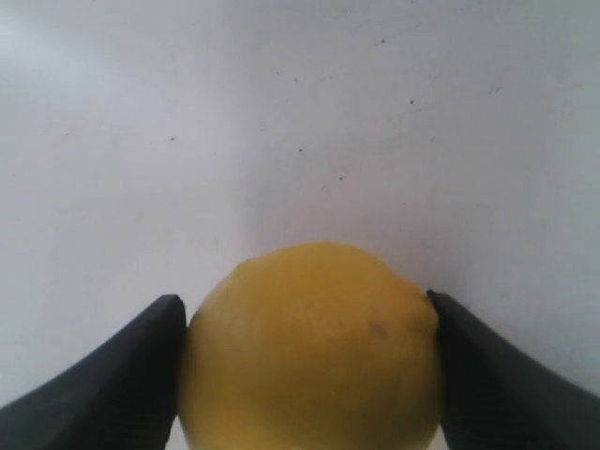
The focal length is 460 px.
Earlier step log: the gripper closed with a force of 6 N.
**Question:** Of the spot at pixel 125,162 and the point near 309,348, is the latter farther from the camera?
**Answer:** No

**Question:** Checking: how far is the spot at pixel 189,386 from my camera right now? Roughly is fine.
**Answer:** About 10 centimeters

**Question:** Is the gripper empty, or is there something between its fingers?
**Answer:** There is something between the gripper's fingers.

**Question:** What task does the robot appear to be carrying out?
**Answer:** The robot appears to be grasping a rounded yellow-orange object, perhaps to pick it up or move it.

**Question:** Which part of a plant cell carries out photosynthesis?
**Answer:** Photosynthesis takes place in the chloroplasts.

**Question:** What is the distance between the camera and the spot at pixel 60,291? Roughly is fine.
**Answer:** About 19 centimeters

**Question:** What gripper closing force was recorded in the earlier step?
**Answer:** The recorded closing force was 6 N.

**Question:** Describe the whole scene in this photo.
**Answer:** A rounded yellow-orange object sits between two dark gripper fingers at the bottom of the view. Behind it is a pale, whitish surface scattered with small dark specks. The image is rather blurry.

